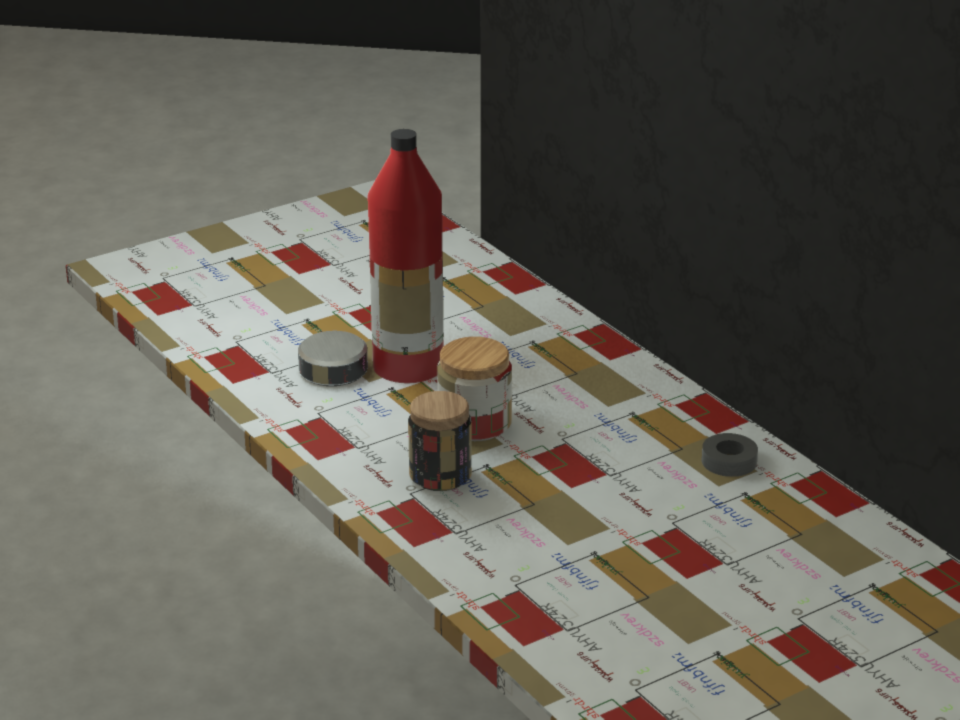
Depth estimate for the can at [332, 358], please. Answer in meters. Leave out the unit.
2.56
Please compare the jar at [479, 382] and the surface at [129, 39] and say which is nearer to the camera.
jar at [479, 382]
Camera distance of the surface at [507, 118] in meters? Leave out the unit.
3.10
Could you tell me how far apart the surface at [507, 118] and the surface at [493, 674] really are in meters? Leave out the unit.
1.19
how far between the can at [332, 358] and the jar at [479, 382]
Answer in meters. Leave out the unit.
0.23
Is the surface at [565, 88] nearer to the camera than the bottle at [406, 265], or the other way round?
bottle at [406, 265]
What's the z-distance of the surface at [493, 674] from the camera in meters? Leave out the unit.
2.11
